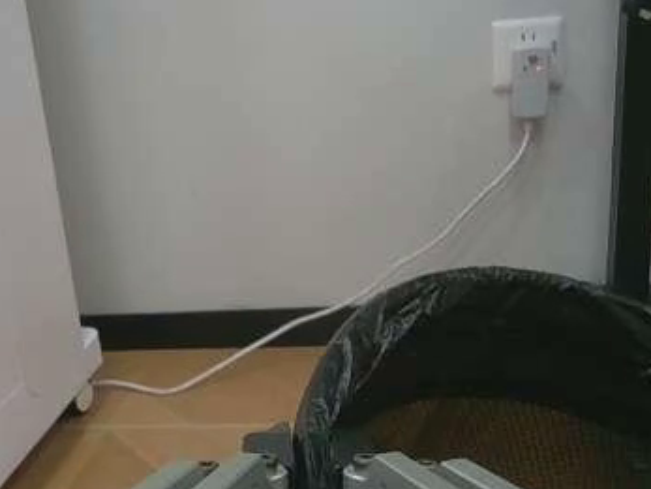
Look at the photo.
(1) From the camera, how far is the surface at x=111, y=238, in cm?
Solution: 106.3 centimetres
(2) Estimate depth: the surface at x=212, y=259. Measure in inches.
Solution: 41.8 inches
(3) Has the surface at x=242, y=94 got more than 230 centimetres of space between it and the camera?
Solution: no
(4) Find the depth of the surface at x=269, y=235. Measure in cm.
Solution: 104.6 centimetres
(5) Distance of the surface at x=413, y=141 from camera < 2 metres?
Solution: yes
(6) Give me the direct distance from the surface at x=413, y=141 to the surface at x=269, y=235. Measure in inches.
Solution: 9.3 inches
